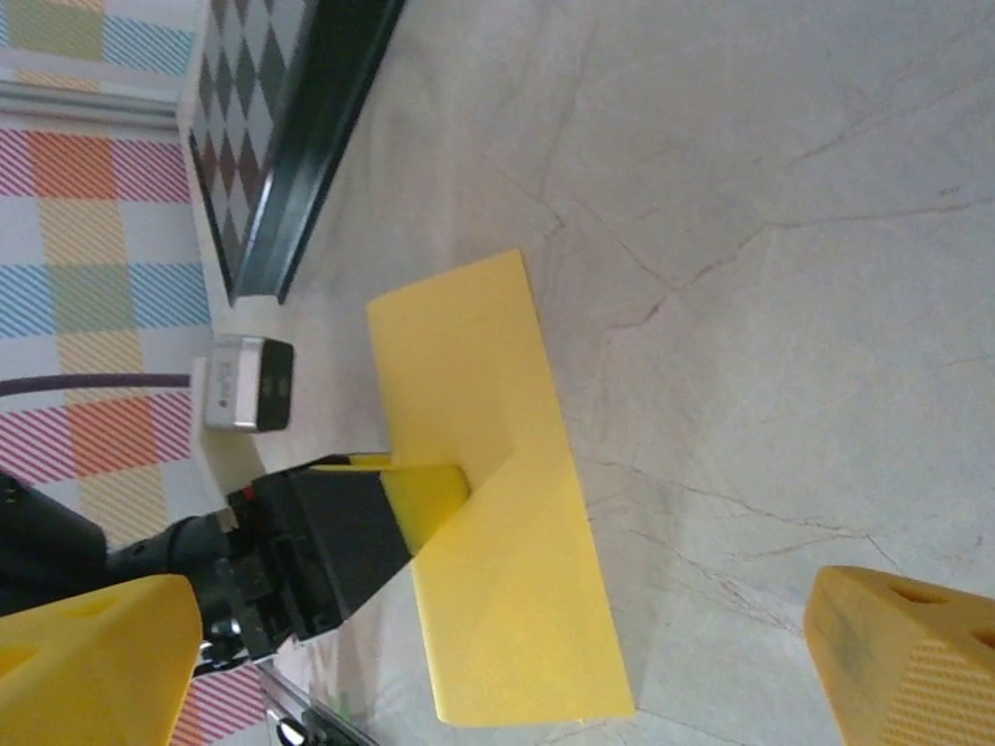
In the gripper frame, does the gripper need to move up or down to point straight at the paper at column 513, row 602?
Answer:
Down
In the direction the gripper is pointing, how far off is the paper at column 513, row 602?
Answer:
13.0 centimetres
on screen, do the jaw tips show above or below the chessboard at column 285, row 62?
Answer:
Below
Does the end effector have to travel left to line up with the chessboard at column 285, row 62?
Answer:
Yes
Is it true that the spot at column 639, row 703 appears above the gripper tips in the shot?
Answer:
No
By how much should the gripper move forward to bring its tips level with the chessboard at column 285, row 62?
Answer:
30.8 centimetres
